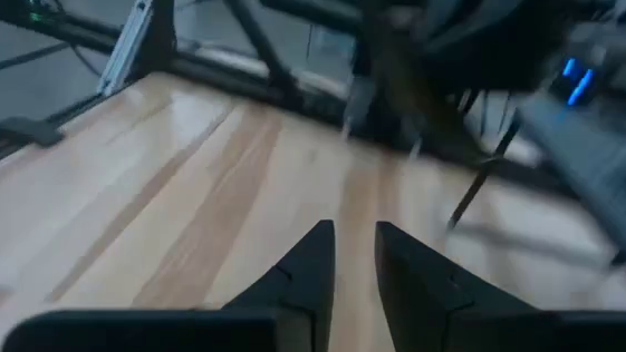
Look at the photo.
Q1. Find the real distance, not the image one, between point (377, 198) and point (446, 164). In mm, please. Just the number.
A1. 178

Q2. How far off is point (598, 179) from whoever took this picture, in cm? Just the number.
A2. 26.8

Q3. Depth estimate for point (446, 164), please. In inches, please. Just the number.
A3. 22.1

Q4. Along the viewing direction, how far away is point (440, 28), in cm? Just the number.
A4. 17.5

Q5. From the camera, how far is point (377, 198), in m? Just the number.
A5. 0.446

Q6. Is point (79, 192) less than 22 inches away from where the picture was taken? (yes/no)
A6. Yes.

